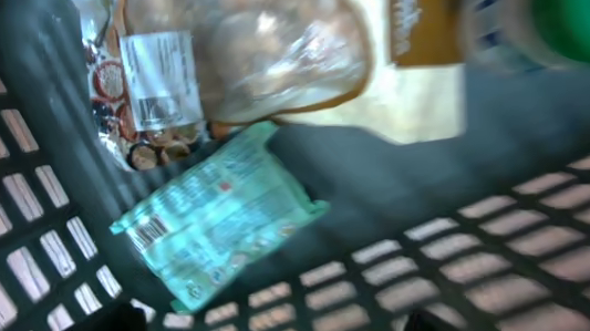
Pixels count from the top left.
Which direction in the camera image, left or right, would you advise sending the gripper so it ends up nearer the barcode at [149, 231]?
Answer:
left
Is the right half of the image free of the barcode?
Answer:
yes
